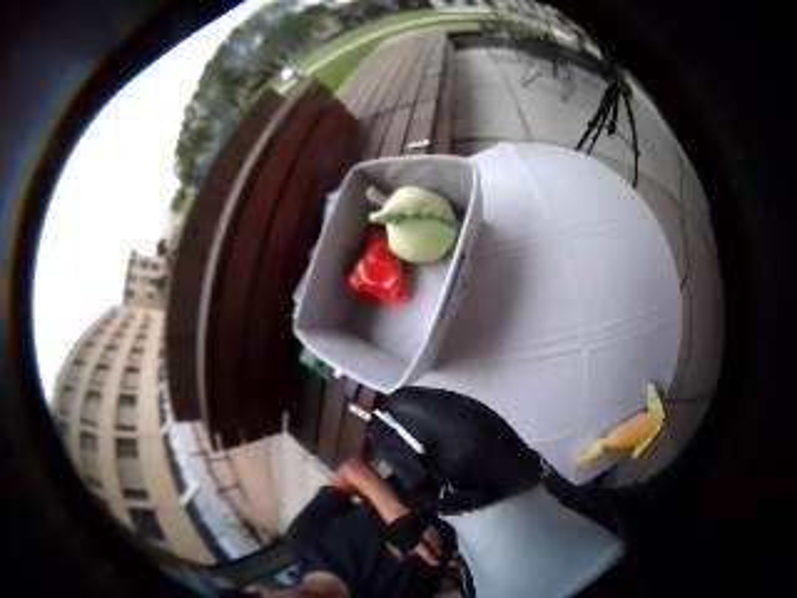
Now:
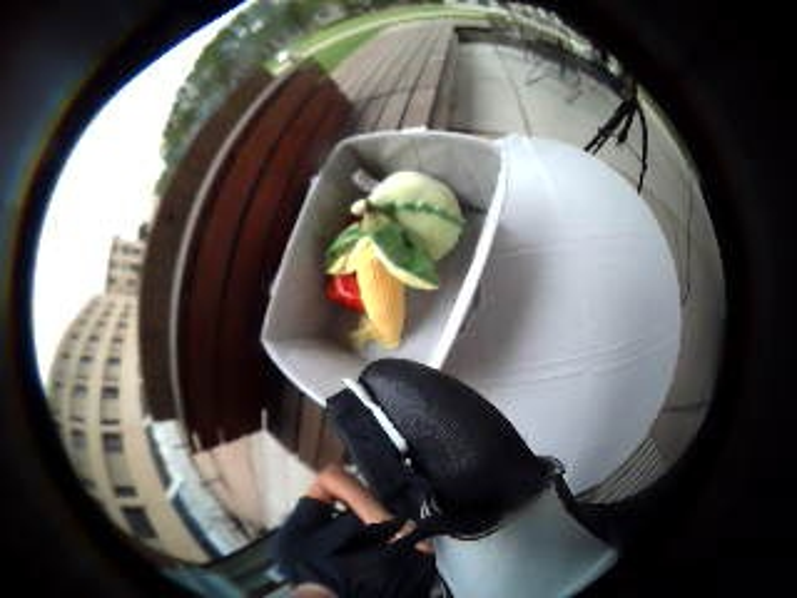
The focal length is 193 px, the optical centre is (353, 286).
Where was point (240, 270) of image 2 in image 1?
[265, 279]
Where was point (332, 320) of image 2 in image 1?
[353, 312]
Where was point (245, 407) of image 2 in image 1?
[267, 408]
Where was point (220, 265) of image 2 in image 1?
[247, 274]
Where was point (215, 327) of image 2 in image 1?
[242, 331]
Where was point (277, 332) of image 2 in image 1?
[307, 322]
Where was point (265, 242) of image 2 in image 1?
[287, 254]
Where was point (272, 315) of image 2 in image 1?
[302, 310]
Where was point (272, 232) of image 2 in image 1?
[294, 244]
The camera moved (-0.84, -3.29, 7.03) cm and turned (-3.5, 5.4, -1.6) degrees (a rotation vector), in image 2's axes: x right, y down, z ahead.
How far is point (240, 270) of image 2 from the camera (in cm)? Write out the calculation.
Same point in image 1: (265, 279)
Lens distortion: too large to triangulate
Estimated depth ≈ 84.5 cm
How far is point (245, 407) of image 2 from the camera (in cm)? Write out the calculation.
Same point in image 1: (267, 408)
Lens distortion: too large to triangulate
Estimated depth ≈ 89.5 cm
